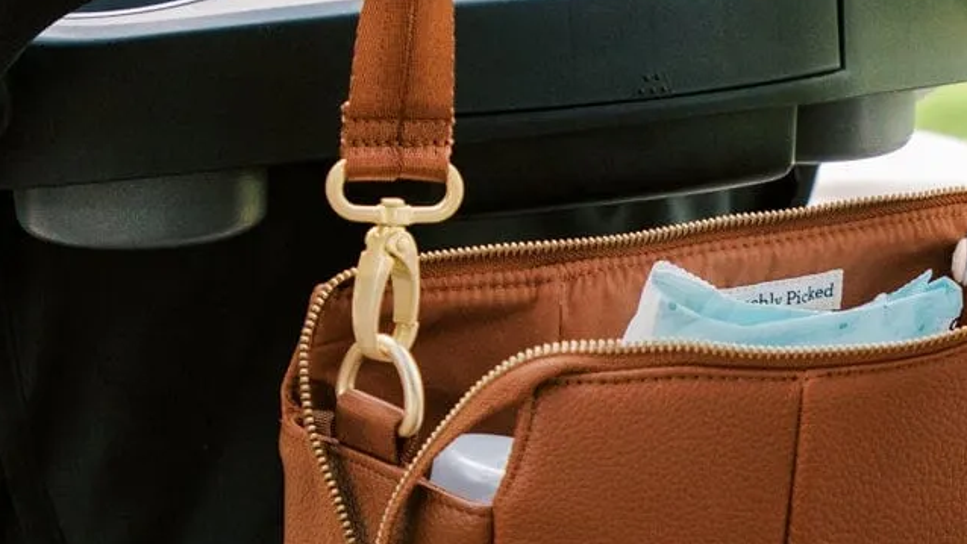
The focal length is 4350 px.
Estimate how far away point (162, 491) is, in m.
1.566
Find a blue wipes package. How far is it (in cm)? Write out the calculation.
Position in the image: (787, 312)
Opposite edges: (635, 312), (958, 312)
Span in pixels = 958 - 635 = 323 px
Physical span ~ 10.5 cm
Distance from the camera = focal length * physical span / span in pixels = 4350 * 10.5 / 323 = 141.4 cm
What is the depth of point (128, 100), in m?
1.372
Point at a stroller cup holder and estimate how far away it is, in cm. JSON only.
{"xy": [540, 59], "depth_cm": 141.0}
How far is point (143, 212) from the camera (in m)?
1.398
